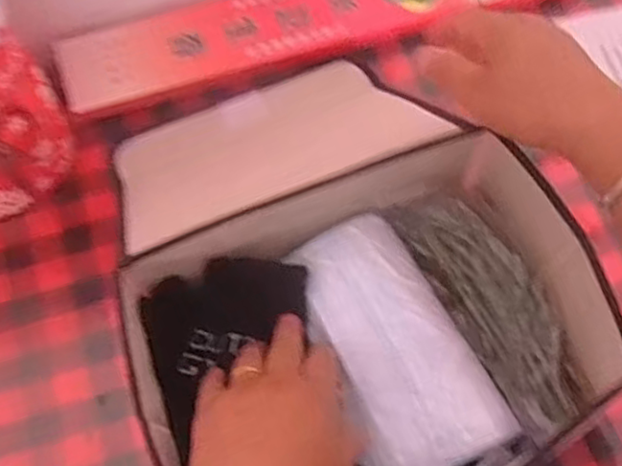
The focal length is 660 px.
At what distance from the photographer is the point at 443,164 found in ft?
1.529

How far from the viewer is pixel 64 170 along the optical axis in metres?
0.589

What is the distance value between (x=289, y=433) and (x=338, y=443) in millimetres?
37

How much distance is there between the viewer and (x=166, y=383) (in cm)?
42.6

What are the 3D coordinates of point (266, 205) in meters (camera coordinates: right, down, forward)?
(-0.029, -0.018, 0.460)

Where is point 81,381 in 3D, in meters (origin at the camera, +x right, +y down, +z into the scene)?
(-0.172, 0.114, 0.514)

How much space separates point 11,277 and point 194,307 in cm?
18.4

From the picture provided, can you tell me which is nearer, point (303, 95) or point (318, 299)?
point (318, 299)

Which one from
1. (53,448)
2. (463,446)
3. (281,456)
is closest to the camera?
(281,456)

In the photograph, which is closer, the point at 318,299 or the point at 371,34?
the point at 318,299

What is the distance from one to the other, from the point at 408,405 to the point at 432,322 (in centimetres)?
5.4

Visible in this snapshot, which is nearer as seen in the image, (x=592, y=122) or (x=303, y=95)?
(x=592, y=122)

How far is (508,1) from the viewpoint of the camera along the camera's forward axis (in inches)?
25.16

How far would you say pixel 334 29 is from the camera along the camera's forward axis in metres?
0.619

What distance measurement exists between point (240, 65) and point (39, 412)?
0.338 m

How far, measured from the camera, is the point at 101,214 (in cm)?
57.4

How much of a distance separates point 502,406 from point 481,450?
0.031 m

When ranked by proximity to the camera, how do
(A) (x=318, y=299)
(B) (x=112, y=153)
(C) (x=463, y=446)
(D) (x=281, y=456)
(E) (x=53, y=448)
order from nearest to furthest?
(D) (x=281, y=456) < (C) (x=463, y=446) < (A) (x=318, y=299) < (E) (x=53, y=448) < (B) (x=112, y=153)

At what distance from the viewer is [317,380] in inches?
14.55

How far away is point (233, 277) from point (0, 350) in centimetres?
19.8

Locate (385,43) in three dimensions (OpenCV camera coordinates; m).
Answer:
(0.072, -0.177, 0.619)

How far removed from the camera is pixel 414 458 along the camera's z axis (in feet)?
1.224

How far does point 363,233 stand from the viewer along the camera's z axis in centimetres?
44.6
